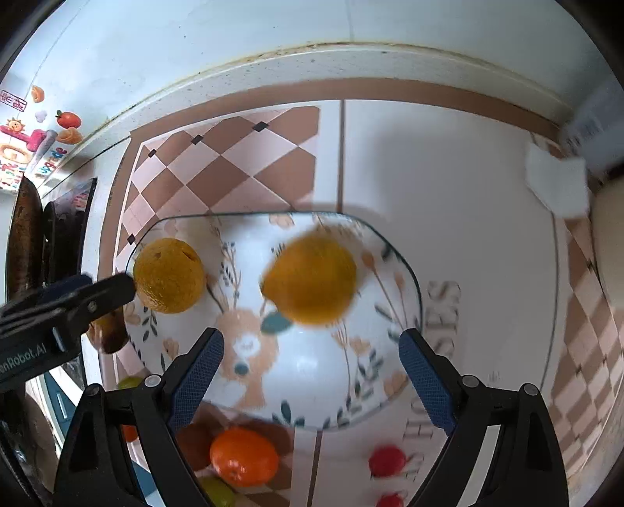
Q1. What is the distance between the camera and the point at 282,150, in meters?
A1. 0.205 m

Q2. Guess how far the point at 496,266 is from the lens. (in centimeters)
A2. 15.7 cm

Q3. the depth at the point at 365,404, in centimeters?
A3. 14.7 cm

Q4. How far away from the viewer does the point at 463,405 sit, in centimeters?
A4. 5.8 cm

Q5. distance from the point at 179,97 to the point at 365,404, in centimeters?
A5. 37.9 cm

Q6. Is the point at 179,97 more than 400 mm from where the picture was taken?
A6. no

